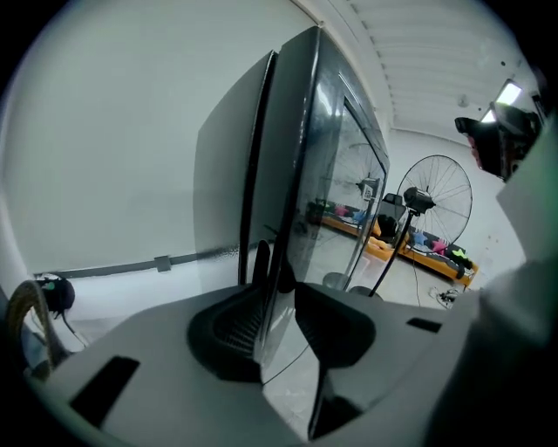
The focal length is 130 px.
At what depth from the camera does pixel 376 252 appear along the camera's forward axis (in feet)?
4.514

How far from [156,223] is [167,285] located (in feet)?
1.019

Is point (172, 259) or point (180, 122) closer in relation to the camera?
point (180, 122)

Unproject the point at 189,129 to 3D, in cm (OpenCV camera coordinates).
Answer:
(-37.1, -38.0, 41.8)

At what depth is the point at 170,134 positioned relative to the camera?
378 mm

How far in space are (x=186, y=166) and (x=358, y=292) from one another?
64.33 inches

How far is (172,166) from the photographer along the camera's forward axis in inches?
17.14

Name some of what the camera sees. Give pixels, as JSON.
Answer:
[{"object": "closed fridge door", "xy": [323, 191]}]

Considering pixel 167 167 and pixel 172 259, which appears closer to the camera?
pixel 167 167

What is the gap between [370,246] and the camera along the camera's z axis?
141.1cm

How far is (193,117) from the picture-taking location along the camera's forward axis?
40.3 centimetres

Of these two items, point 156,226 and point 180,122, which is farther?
point 156,226

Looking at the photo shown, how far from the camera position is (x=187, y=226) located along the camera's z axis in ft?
1.939

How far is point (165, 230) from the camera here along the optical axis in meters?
0.519

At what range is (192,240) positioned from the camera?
2.105 feet

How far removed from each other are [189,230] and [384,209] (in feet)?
8.766

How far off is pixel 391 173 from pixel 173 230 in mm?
3134

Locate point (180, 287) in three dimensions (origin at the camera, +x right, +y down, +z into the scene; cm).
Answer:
(-48.7, 32.9, 51.7)
